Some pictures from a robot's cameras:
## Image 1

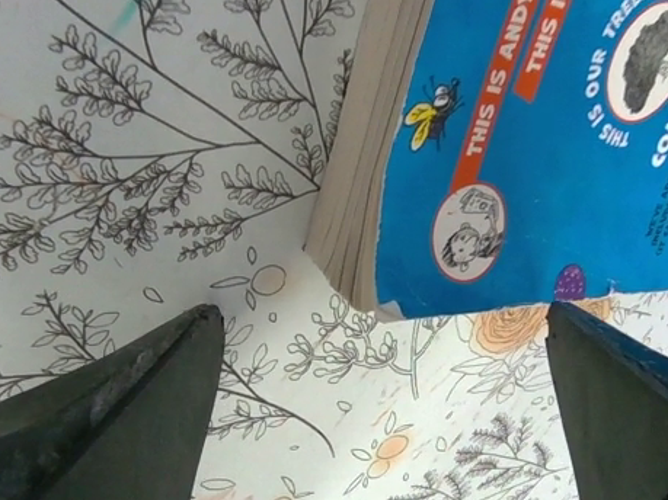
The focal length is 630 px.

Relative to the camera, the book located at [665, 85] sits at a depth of 16 cm.
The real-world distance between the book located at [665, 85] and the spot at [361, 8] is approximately 8 cm.
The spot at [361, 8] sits 13 cm from the camera.
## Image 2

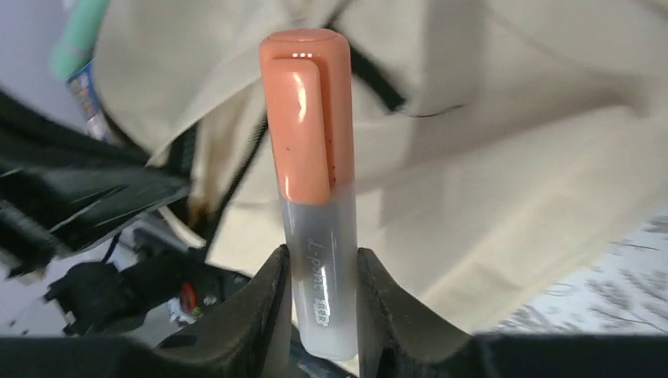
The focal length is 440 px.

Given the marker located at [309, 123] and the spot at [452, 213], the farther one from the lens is the spot at [452, 213].
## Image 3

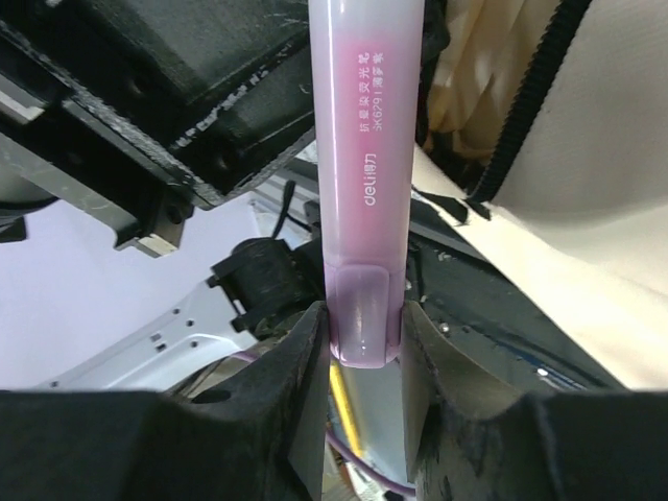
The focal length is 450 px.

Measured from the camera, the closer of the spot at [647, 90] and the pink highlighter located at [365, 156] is the pink highlighter located at [365, 156].
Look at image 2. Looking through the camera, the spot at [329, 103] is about 11 cm away.
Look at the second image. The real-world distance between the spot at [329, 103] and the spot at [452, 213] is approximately 17 cm.
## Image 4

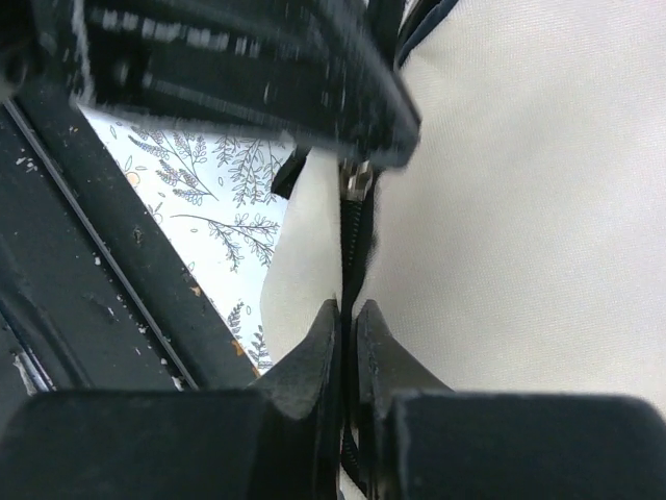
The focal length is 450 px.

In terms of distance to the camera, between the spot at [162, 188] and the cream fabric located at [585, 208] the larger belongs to the spot at [162, 188].
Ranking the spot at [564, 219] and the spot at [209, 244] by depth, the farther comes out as the spot at [209, 244].
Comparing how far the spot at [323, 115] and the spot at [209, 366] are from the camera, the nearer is the spot at [323, 115].
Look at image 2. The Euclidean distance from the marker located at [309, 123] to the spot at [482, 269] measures 19 cm.
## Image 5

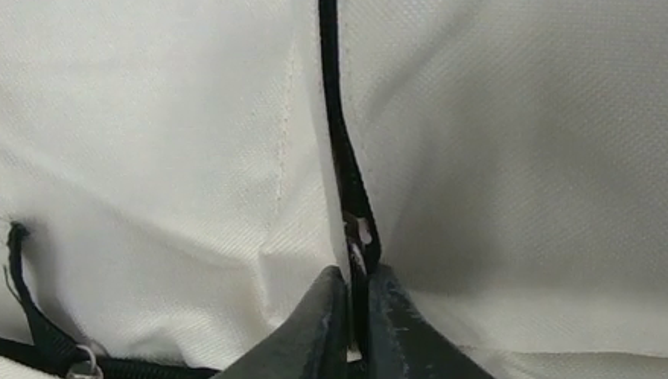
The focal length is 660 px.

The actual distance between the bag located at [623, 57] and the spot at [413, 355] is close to 9 cm.
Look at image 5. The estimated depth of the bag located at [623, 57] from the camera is 15 cm.
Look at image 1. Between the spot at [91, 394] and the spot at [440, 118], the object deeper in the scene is the spot at [440, 118].
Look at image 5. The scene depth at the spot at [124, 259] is 21 cm.
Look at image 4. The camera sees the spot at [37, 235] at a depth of 27 cm.
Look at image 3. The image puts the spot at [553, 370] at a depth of 31 cm.
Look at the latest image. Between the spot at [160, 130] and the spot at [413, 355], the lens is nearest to the spot at [413, 355].
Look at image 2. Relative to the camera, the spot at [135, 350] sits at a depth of 4 cm.
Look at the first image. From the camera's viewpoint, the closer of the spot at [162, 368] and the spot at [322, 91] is the spot at [162, 368].
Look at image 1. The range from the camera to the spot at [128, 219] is 13 cm.
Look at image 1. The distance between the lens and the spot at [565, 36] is 13 cm.
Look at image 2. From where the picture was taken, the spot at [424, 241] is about 27 cm away.
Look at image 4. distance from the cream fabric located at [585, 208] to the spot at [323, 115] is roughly 13 cm
